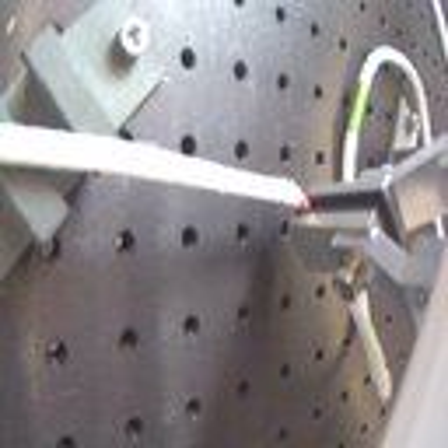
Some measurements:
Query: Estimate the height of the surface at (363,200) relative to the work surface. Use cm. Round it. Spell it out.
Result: five centimetres
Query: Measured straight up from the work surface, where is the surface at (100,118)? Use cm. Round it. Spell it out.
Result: three centimetres
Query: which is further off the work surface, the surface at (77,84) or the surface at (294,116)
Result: the surface at (77,84)
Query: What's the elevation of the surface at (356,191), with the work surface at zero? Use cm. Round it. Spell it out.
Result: four centimetres
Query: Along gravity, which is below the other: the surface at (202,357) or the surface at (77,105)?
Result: the surface at (202,357)
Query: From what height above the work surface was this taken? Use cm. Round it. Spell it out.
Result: eleven centimetres
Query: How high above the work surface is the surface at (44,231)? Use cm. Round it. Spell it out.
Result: three centimetres
